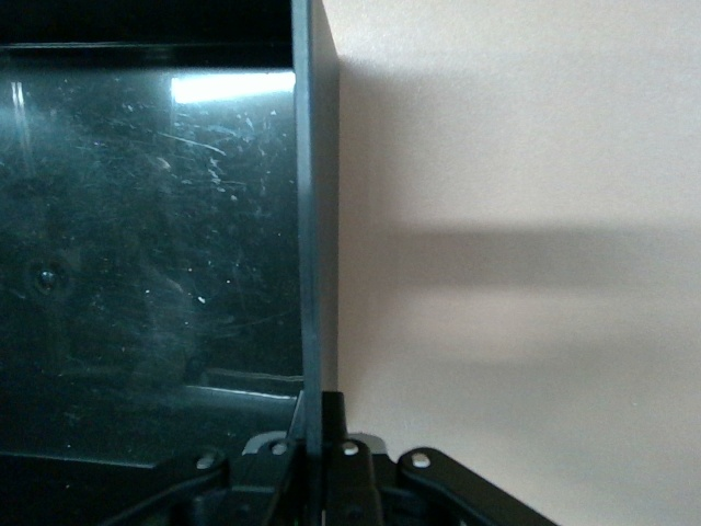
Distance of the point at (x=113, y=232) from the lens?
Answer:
219 mm
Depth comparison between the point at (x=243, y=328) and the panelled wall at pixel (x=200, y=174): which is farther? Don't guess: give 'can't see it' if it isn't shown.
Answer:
can't see it
